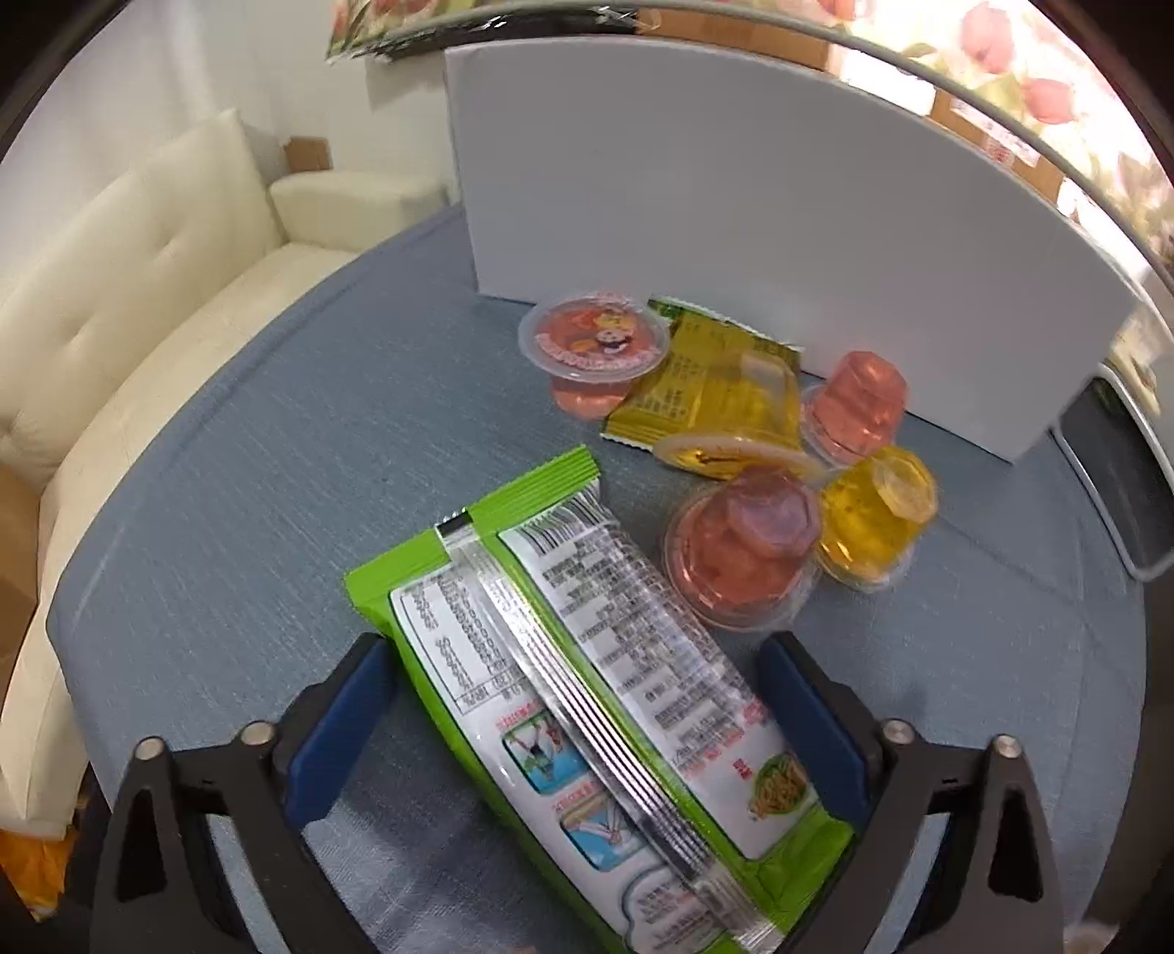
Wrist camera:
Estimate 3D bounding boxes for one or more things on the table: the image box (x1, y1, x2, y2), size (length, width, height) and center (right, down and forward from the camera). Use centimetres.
- red jelly cup: [519, 293, 669, 420], [4.2, 4.1, 2.9], [0.2, -3.6, 14.7] cm

